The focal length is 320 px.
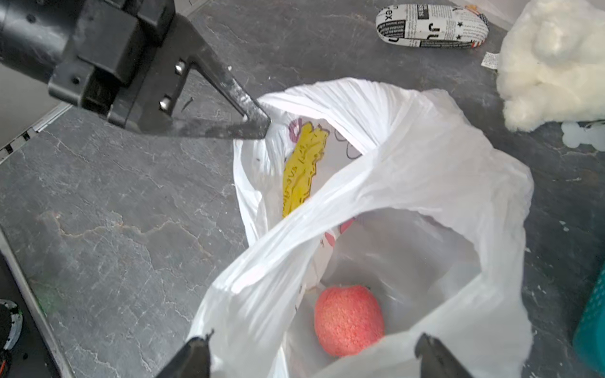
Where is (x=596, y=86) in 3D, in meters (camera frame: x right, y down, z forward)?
(0.323, -0.105, 0.331)

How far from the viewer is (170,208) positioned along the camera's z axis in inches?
17.11

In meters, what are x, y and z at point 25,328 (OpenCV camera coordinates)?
(-0.317, 0.149, 0.398)

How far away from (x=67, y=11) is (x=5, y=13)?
2.6 centimetres

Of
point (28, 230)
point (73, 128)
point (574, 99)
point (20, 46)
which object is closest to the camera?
point (20, 46)

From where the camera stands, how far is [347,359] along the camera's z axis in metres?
0.11

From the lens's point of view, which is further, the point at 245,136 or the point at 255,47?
the point at 255,47

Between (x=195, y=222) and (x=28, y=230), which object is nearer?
(x=195, y=222)

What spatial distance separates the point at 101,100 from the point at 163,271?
0.28 m

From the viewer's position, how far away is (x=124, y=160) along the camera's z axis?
47.1 cm

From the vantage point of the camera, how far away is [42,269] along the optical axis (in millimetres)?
428

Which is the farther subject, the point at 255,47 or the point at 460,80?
the point at 255,47

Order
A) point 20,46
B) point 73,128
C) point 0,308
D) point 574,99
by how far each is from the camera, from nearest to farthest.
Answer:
point 20,46, point 574,99, point 0,308, point 73,128

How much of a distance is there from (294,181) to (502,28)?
473 mm

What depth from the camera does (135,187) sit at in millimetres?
452

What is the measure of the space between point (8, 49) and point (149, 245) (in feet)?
0.96

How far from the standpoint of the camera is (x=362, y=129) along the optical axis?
0.584 feet

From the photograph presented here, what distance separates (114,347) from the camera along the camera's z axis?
0.38 metres

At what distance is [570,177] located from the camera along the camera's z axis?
0.37 meters

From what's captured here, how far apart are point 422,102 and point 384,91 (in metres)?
0.02

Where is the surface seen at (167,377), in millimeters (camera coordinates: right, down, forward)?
(-31, 41, 80)

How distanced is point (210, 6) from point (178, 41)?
456mm

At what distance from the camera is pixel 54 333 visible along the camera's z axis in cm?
39.9
